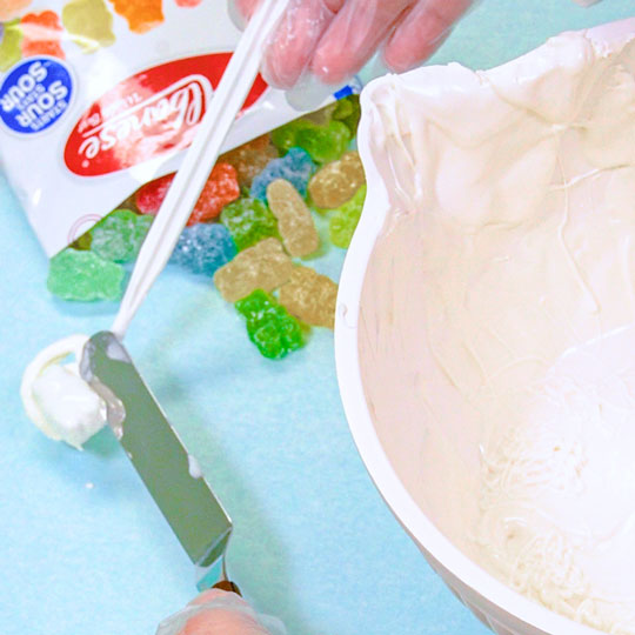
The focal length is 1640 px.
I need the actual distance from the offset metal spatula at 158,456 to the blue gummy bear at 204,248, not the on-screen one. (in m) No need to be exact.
0.08
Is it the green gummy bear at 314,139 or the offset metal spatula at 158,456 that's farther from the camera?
green gummy bear
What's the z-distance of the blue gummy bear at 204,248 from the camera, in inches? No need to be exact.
21
